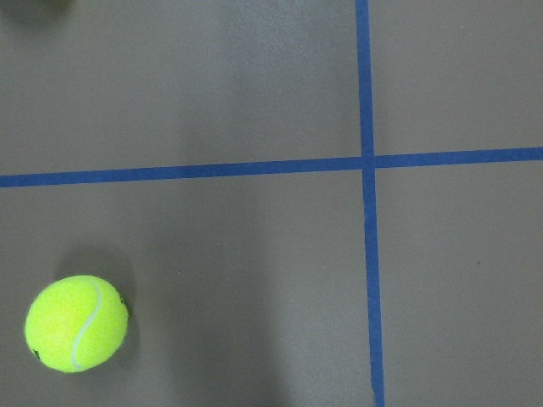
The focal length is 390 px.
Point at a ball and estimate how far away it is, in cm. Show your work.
Location: (76, 324)
Edge pixels: (59, 281), (93, 367)
Size in the image = √((93 − 59)² + (367 − 281)²) = 92 px
Physical size ≈ 6.6 cm
Distance from the camera = focal length × physical size ÷ size in the image = 390 × 6.6 ÷ 92 = 28.0 cm
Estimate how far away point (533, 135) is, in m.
0.311
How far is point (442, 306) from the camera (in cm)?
31.7
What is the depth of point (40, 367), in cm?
33.2
